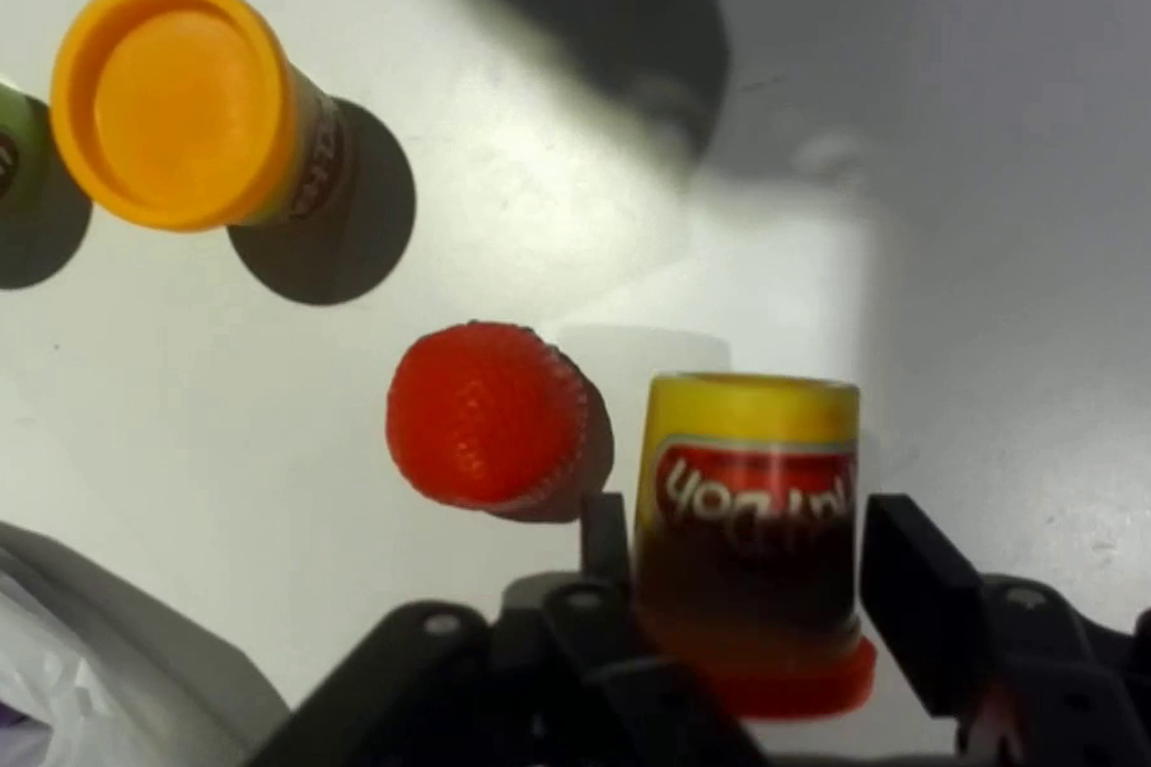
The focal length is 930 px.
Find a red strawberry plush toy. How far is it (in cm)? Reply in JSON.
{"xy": [487, 412], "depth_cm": 18.8}
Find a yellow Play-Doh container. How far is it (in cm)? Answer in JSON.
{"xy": [753, 430], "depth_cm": 14.8}
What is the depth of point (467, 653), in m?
0.113
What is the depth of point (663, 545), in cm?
15.4
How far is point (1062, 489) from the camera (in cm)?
21.5
